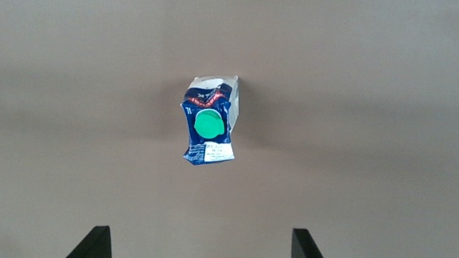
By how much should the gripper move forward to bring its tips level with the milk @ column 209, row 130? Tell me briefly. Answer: About 19.2 cm.
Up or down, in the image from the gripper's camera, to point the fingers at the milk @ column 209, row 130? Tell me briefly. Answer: Needs to go up.
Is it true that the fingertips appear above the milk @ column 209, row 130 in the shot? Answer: No.
